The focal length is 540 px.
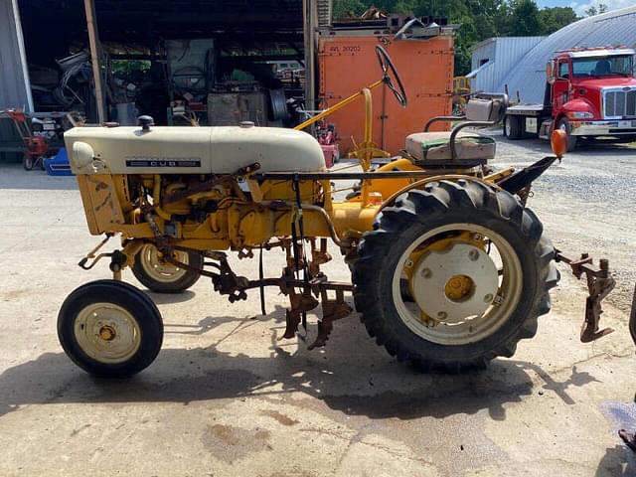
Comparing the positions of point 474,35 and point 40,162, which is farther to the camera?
point 474,35

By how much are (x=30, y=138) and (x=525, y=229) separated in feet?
37.3

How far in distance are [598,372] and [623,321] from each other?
0.89m

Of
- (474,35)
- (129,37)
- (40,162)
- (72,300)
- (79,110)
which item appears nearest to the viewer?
(72,300)

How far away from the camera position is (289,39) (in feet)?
60.8

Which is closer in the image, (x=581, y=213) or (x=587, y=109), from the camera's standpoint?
(x=581, y=213)

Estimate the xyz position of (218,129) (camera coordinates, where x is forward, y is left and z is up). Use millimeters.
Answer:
(3424, 630, 686)

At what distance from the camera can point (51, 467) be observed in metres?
2.57

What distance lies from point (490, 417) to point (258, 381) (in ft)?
4.49

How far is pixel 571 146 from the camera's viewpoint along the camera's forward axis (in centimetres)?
1445

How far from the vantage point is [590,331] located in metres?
3.36

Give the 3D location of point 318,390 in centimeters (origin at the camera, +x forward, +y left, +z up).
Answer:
(326, 0, -91)

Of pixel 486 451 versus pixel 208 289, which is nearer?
pixel 486 451

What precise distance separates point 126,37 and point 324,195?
17.6 m

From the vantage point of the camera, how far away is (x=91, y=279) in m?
5.07

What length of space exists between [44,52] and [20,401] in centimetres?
1732

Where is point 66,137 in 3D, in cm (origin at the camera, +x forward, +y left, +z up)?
(332, 154, 62)

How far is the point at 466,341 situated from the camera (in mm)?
3361

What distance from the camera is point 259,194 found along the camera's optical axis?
3.46m

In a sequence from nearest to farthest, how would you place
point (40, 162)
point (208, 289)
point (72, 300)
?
1. point (72, 300)
2. point (208, 289)
3. point (40, 162)

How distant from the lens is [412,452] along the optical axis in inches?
106

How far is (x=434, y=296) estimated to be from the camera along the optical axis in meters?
3.34

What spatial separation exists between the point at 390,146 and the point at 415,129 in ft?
2.30
